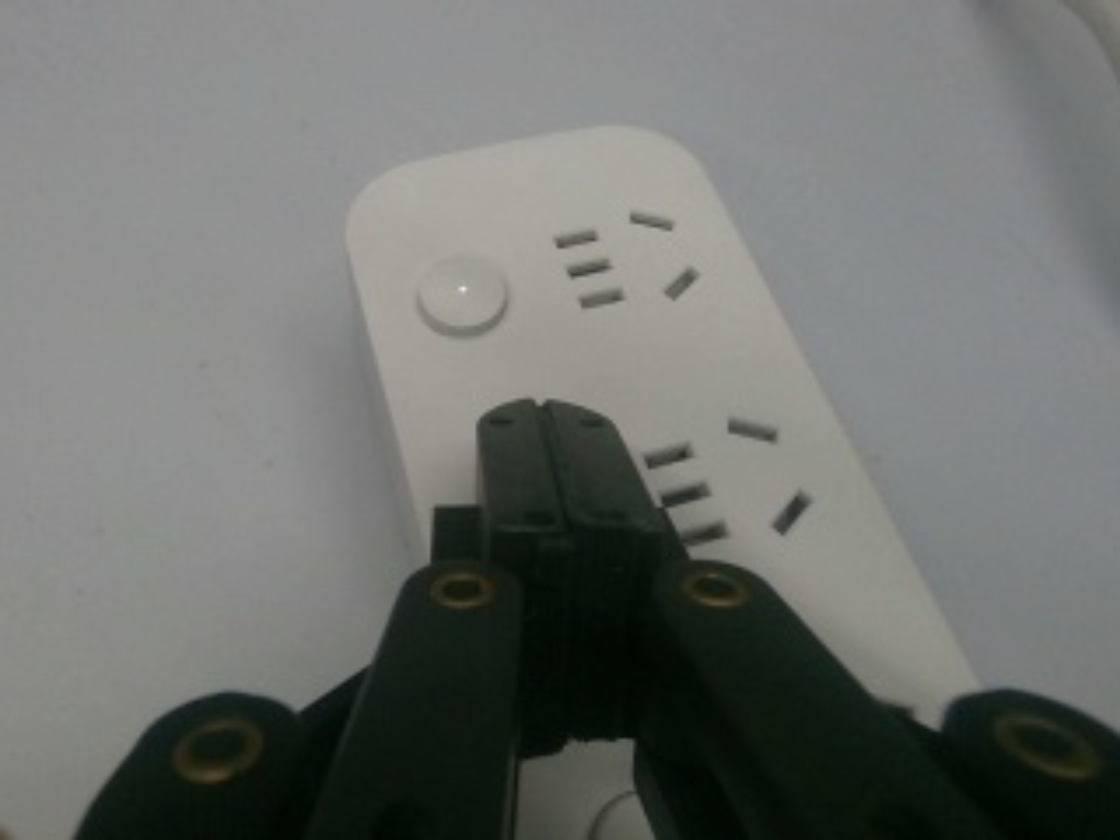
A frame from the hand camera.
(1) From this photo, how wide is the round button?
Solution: Roughly 1.5 centimetres
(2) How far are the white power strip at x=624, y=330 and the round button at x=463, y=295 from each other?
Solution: Roughly 2.9 centimetres
